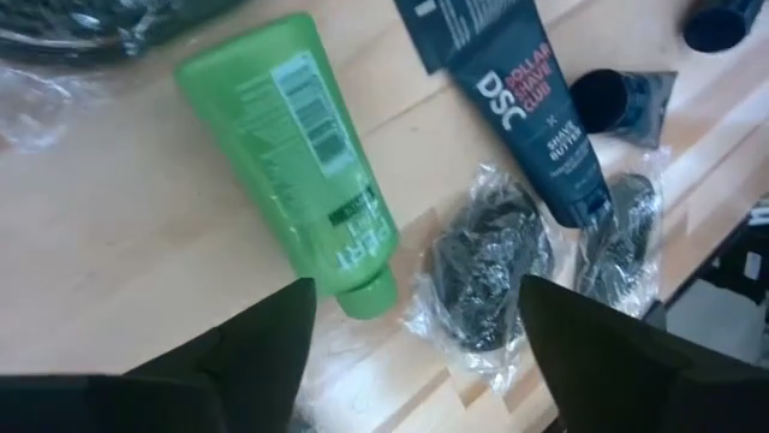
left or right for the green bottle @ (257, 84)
Left
